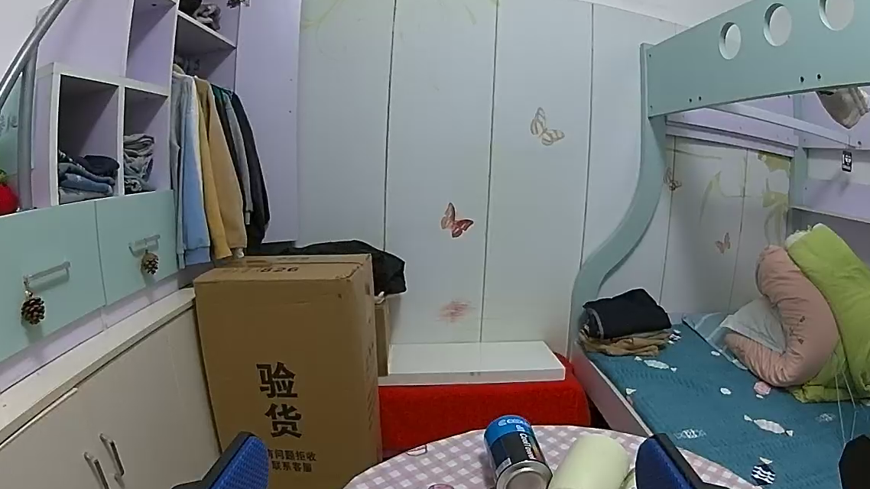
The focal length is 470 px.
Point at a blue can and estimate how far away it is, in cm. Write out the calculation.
Location: (521, 474)
Edges: (494, 469), (540, 450)
Size in pixels = √((540 − 494)² + (469 − 450)²) = 50 px
Real size ≈ 5.6 cm
Distance from the camera = focal length × real size / size in pixels = 470 × 5.6 / 50 = 52.6 cm
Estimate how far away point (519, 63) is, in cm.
162.6
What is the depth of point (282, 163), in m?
1.594
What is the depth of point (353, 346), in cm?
112.9
